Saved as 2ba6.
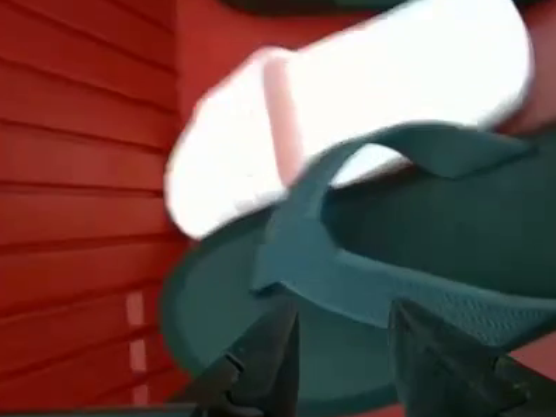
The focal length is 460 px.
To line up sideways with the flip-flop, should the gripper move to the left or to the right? right
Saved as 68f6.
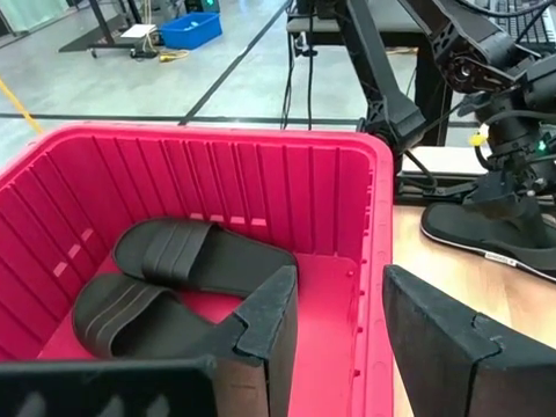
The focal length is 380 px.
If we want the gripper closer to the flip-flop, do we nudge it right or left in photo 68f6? left
